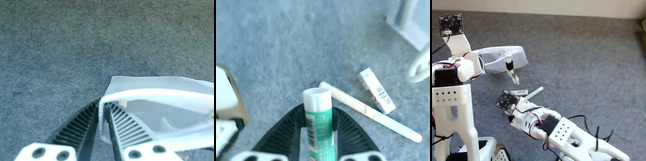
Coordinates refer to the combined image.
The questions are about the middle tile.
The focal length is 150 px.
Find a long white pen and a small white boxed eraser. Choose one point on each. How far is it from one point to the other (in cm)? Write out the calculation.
Long white pen: at (370, 112), depth ~ 18.3 cm
Small white boxed eraser: at (376, 91), depth ~ 18.3 cm
Difference across the image ~ 2.7 cm
Depth difference = 18.3 - 18.3 = 0.0 cm
Distance = sqrt(difference across the image**2 + depth difference**2) = sqrt(2.7**2 + 0.0**2) = 2.7 cm
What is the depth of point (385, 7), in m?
0.234
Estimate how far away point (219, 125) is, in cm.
16.0
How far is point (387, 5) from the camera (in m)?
0.235
